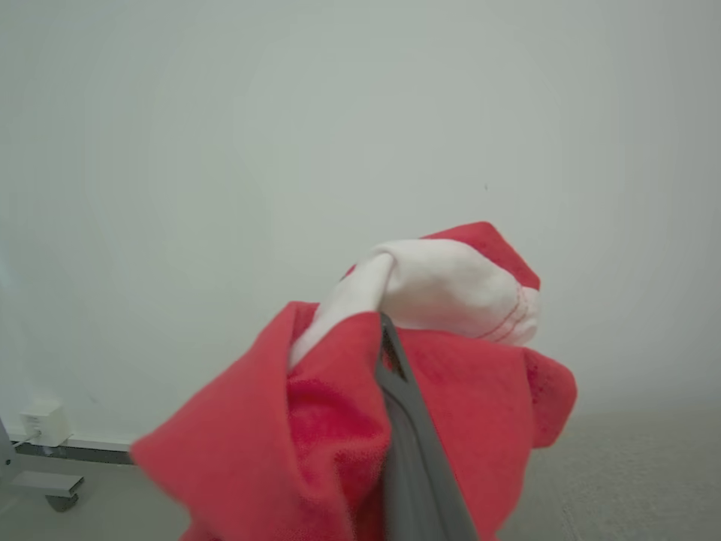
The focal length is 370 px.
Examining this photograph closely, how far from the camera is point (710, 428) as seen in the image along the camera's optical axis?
1.112ft

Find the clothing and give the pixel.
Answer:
[459, 289]

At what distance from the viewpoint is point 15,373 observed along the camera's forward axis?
86.1 cm

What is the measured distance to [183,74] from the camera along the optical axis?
2.044 feet

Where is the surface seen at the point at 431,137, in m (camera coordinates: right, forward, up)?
(0.109, 0.583, 0.205)

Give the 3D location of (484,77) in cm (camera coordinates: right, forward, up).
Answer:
(18.1, 55.0, 28.1)

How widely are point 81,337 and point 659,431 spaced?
102.2 centimetres

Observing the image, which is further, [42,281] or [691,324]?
[42,281]

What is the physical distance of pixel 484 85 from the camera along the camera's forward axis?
0.553 m

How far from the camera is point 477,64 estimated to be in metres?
0.547

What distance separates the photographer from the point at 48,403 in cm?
85.8

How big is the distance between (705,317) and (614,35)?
458 millimetres

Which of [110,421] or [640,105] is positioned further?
[110,421]

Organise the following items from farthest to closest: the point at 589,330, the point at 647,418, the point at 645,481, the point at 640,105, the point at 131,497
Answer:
the point at 131,497 > the point at 589,330 > the point at 640,105 > the point at 647,418 > the point at 645,481

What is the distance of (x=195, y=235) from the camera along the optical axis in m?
0.691

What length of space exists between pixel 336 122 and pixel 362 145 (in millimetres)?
53

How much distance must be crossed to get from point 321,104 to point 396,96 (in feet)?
0.384

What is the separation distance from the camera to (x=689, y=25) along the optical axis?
0.487m
